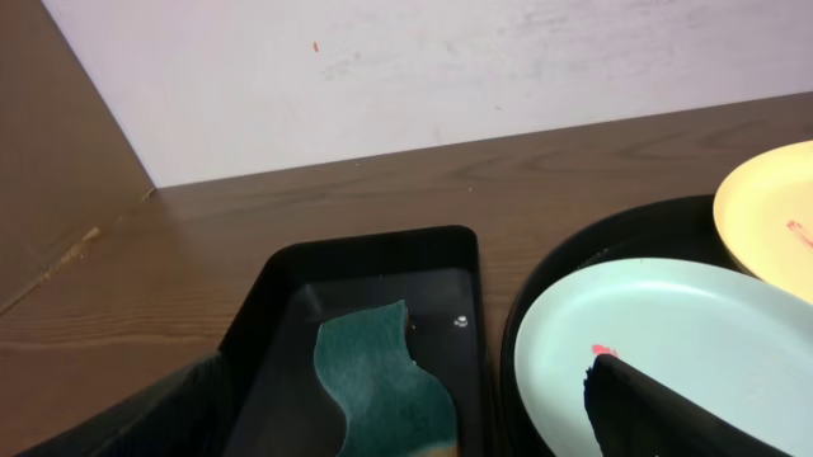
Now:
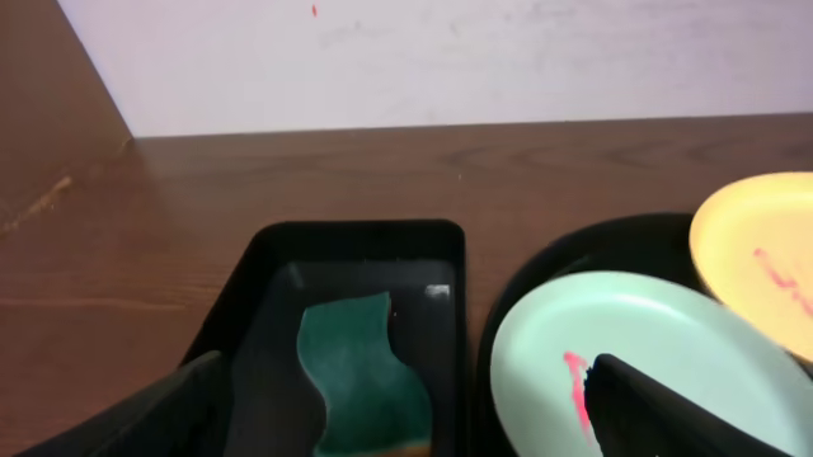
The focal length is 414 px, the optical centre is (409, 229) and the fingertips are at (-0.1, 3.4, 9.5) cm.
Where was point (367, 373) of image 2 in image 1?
[386, 381]
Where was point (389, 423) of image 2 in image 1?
[410, 428]
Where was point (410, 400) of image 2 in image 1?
[432, 404]
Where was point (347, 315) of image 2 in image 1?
[362, 325]
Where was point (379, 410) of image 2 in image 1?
[399, 416]
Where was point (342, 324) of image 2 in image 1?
[358, 334]
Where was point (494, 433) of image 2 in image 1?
[527, 435]
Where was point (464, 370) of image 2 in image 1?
[486, 369]
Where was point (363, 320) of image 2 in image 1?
[380, 328]
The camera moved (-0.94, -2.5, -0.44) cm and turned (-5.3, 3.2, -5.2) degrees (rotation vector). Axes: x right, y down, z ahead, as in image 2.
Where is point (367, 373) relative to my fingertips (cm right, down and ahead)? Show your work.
Same point in image 1: (386, 381)
Lens distortion: small
Without the rotation = (386, 381) rotated by (5.3, -3.2, 5.2) degrees = (352, 336)
Disparity in y = 336 − 373 = -37 px
Pixels from centre = 336 − 229 = 107 px
Depth = (focal length × move down − pixels from centre × move ahead) / disparity = (414 × (-2.5) − 107 × (-0.44)) / (-37) = (-1035 − (-47.08)) / (-37) = -987.92 / (-37) = 26.7 cm
Right of the camera = (x − centre x) × depth / focal length = (367 − 409) × 26.7 / 414 = -2.7 cm
Down from the camera = (y − centre y) × depth / focal length = (373 − 229) × 26.7 / 414 = 9.3 cm
Offset = (right, down, depth) − fingertips = (-2.7, 9.3, 26.7) − (-0.1, 3.4, 9.5) = (-2.6, 5.9, 17.2) cm
Between the fingers? no
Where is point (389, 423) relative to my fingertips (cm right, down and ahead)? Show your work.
Same point in image 1: (410, 428)
Lens distortion: small
Without the rotation = (410, 428) rotated by (5.3, -3.2, 5.2) degrees = (372, 381)
Disparity in y = 381 − 423 = -42 px
Pixels from centre = 381 − 229 = 152 px
Depth = (focal length × move down − pixels from centre × move ahead) / disparity = (414 × (-2.5) − 152 × (-0.44)) / (-42) = (-1035 − (-66.88)) / (-42) = -968.12 / (-42) = 23.1 cm
Right of the camera = (x − centre x) × depth / focal length = (389 − 409) × 23.1 / 414 = -1.1 cm
Down from the camera = (y − centre y) × depth / focal length = (423 − 229) × 23.1 / 414 = 10.8 cm
Offset = (right, down, depth) − fingertips = (-1.1, 10.8, 23.1) − (-0.1, 3.4, 9.5) = (-1.0, 7.4, 13.6) cm
Between the fingers? no
